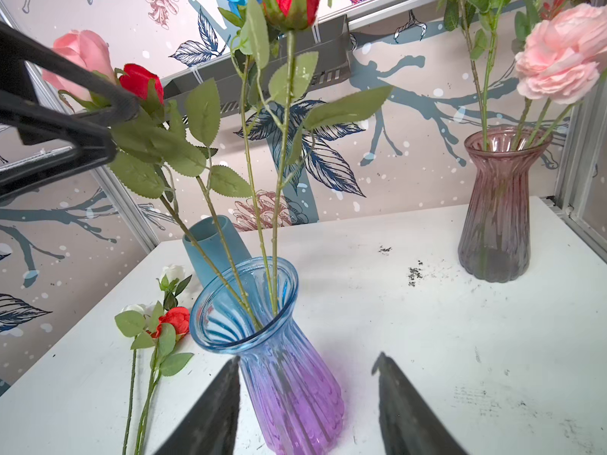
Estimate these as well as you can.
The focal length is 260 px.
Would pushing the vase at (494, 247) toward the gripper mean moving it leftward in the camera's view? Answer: yes
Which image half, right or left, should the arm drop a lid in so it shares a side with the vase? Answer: right
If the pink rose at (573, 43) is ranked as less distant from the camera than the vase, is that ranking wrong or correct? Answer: correct
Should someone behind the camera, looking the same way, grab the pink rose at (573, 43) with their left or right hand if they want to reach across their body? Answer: left
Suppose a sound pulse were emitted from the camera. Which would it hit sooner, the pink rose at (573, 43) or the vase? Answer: the pink rose
